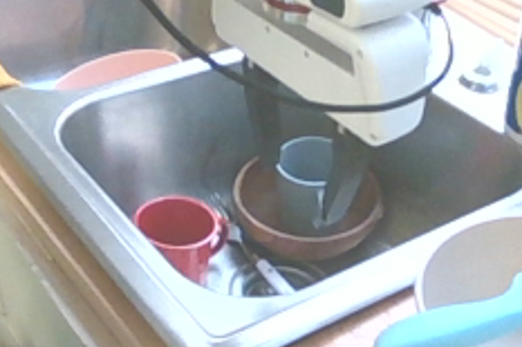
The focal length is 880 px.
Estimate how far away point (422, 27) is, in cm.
52.7
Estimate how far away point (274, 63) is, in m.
0.617
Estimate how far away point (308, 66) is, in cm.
58.3
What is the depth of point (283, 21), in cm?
59.5
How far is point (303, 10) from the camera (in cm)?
55.8
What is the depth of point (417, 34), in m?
0.525
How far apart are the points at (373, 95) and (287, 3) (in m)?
0.087
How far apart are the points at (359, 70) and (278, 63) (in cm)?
9.0
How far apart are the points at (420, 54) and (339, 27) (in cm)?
5.2
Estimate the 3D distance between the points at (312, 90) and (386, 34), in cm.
8.5
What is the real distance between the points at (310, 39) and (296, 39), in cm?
1.2
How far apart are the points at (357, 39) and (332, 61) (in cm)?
4.4
